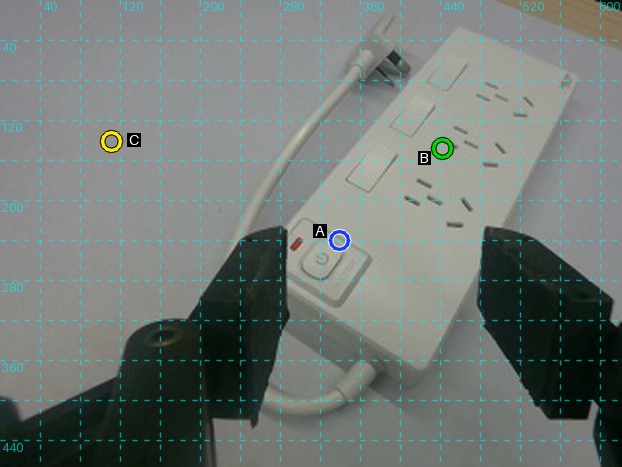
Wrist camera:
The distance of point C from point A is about 6.2 inches.
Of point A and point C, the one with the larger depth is point C.
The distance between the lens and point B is 8.6 inches.
